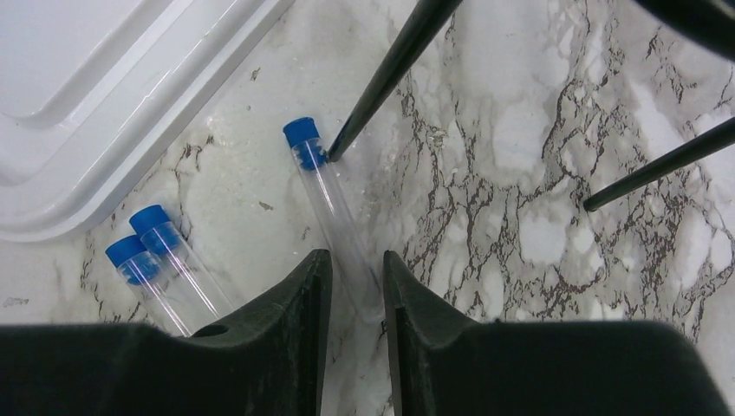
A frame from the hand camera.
Looking at this photo, what's the depth of the surface at (120, 295), in millimetres? Number only. 149
The surface at (206, 262) — depth, in millimetres? Number only. 151
The surface at (383, 373) and the surface at (204, 56): distance, in millimetres? Number only. 144
distance camera the surface at (204, 56)
Give it in millimetres. Number only. 145
I'd like the distance from the camera to the surface at (297, 187). Give it in millimetres. Number only. 155
Tell me the distance from the camera to the surface at (166, 221). Give it in millimetres. Number only. 144
